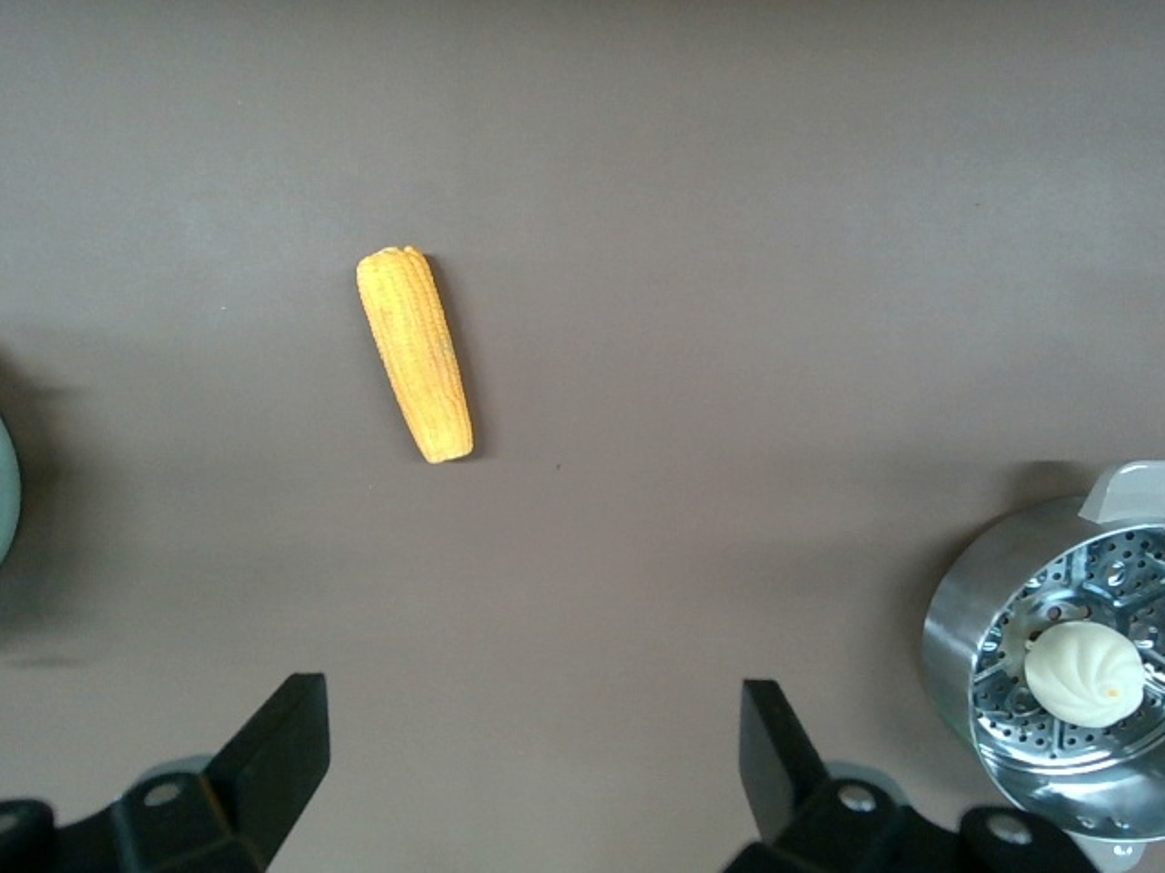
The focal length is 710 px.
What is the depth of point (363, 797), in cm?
60.2
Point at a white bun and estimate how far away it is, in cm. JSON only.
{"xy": [1085, 668], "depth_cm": 51.5}
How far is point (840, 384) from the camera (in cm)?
53.0
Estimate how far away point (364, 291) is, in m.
0.487
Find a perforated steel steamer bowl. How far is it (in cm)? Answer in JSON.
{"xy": [983, 637], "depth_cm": 47.6}
